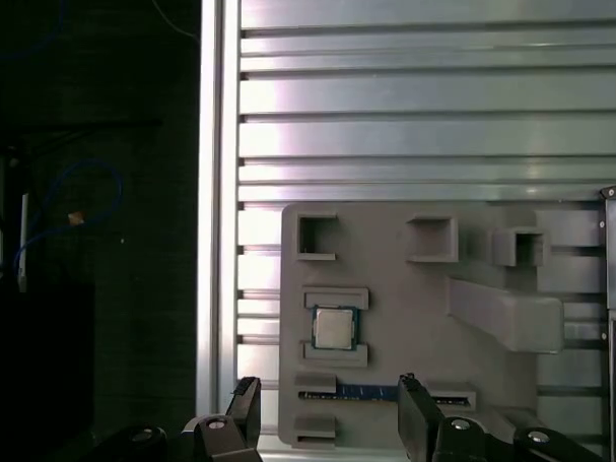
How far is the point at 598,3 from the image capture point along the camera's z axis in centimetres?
35.2

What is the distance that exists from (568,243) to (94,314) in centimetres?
129.4

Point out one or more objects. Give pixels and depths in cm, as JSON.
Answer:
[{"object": "cpu", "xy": [334, 328], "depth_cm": 33.4}]

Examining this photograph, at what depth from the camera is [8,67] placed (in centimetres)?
130.7

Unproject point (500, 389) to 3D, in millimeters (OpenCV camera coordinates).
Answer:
(163, 134, 337)

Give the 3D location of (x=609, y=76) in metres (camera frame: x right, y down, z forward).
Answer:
(0.264, -0.135, 0.349)

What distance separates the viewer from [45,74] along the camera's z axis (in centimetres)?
130.1

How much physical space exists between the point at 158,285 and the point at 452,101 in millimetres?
1099

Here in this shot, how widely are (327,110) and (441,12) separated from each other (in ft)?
0.445

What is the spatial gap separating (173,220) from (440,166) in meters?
1.042

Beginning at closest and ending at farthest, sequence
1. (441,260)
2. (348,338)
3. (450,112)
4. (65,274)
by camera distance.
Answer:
(441,260) < (348,338) < (450,112) < (65,274)

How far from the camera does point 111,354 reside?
1236 mm

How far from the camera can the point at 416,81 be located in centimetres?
35.9

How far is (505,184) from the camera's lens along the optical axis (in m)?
0.350

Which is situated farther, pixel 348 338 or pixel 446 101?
pixel 446 101

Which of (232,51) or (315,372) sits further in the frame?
(232,51)

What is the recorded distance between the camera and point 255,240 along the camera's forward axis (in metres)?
0.363

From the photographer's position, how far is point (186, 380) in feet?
3.993
